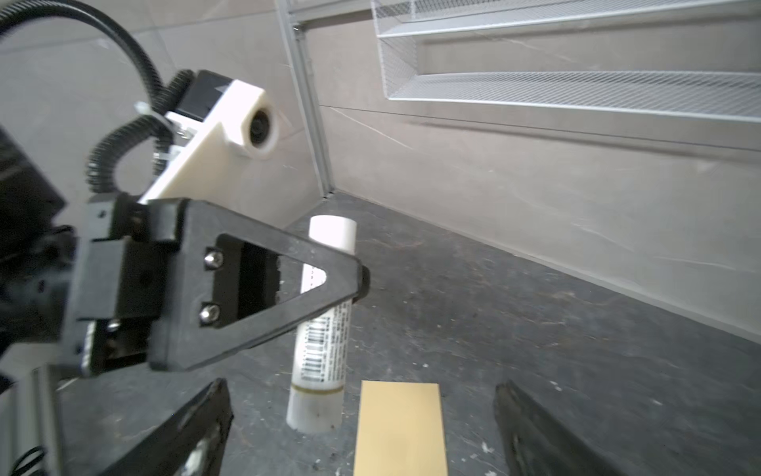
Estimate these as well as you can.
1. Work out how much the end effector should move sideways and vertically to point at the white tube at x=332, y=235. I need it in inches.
left: 0.5 and up: 1.2
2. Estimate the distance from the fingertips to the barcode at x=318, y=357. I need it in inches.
1.2
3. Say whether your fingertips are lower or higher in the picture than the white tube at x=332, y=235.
lower
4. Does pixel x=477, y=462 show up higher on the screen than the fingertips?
no
